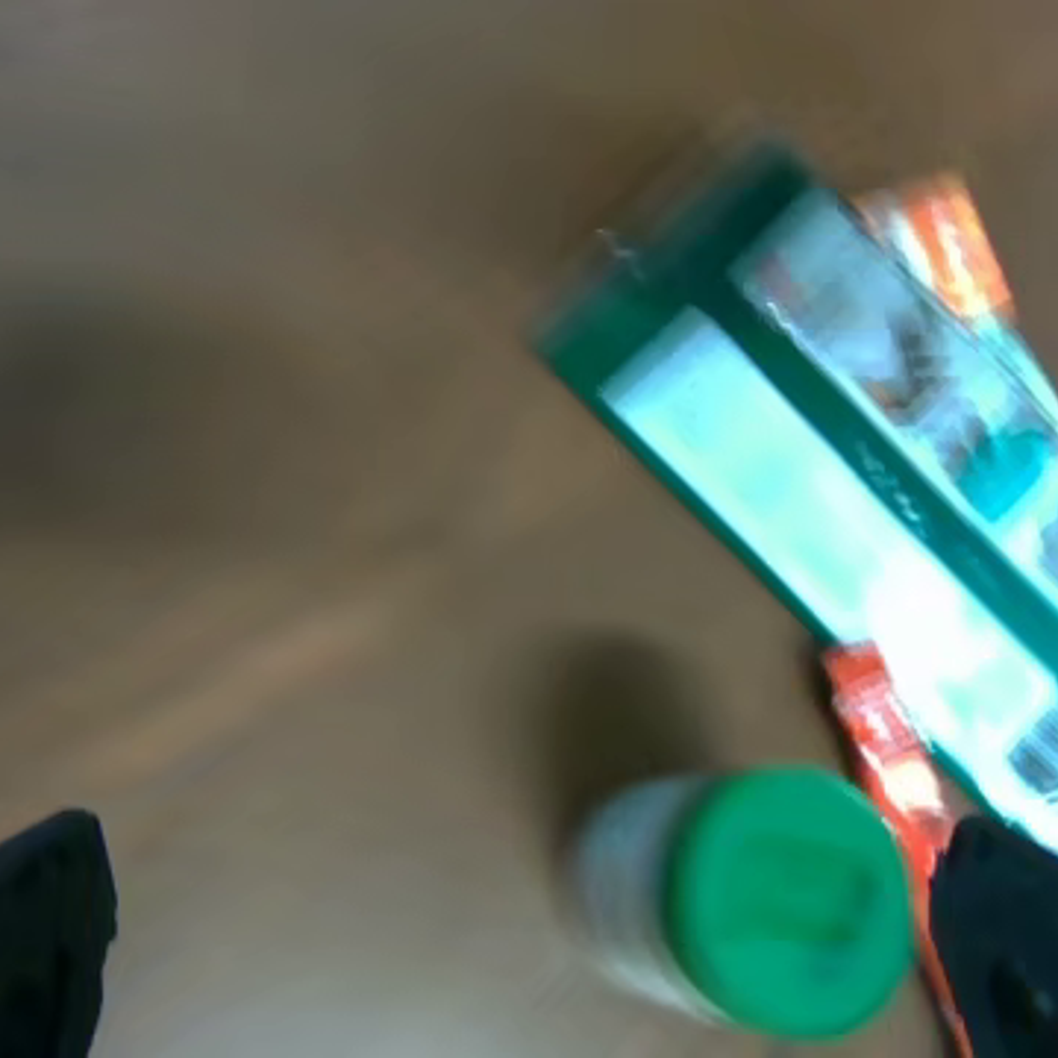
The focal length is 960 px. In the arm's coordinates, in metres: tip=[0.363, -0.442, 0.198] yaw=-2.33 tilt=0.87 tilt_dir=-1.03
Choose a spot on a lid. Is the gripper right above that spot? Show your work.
Lid: pixel (786, 877)
Going straight down, the gripper lands at: (291, 883)
Offset right in the image ~ 0.113 m
Offset up in the image ~ 0.002 m
Image right, in the arm's axes = (cos(yaw), sin(yaw)) = (cos(-2.33), sin(-2.33)) = (-0.688, -0.725)
Image up, in the arm's axes = (-sin(yaw), cos(yaw)) = (0.725, -0.688)
Move = offset right * image right + offset up * image up = 0.113 * (-0.688, -0.725) + 0.002 * (0.725, -0.688) = (-0.076, -0.083) m
Target = tip + move = (0.363, -0.442) + (-0.076, -0.083) = (0.287, -0.525) m
Length of the move = sqrt((-0.076)**2 + (-0.083)**2) = 0.113 m
Lined up (within 0.02 m)? 0.113 >= 0.02, so no
